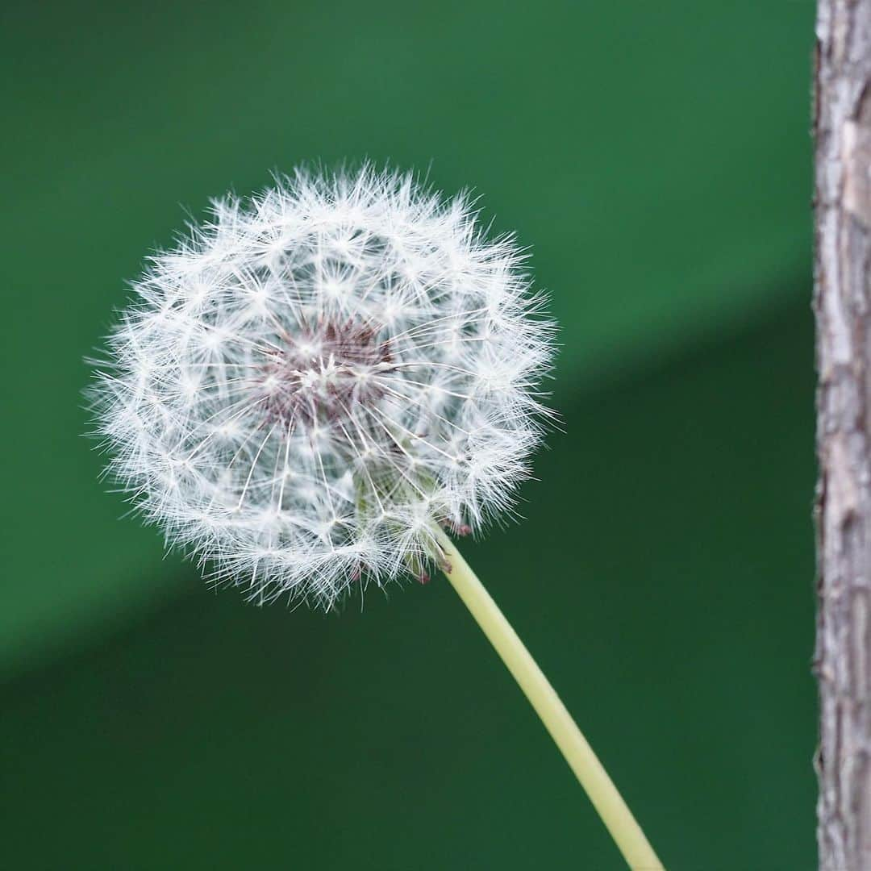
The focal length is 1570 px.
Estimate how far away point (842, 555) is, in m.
0.119
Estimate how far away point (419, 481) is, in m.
0.137
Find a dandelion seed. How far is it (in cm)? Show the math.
Position in the image: (325, 384)
Opposite edges: (127, 485), (527, 280)
Size in pixels = sqrt((527 - 127)^2 + (485 - 280)^2) = 449 px
Actual size: about 4.2 cm
Distance = focal length * actual size / size in pixels = 1570 * 4.2 / 449 = 14.7 cm
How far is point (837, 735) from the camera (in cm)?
12.0
